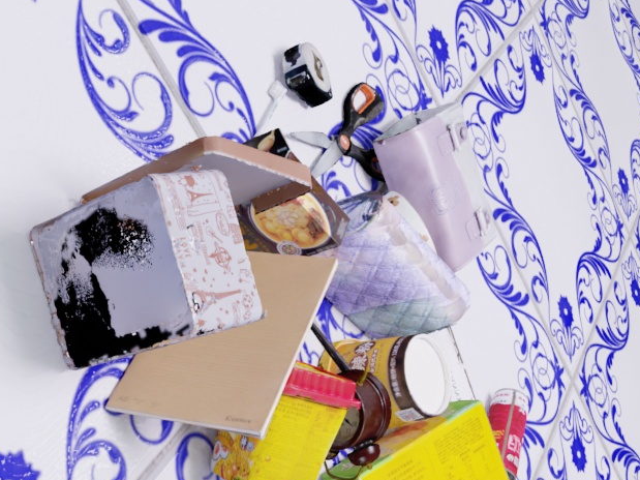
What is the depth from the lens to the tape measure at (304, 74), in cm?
112.1
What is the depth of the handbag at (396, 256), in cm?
108.1
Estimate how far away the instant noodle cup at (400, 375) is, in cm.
106.6
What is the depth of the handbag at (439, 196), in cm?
124.1
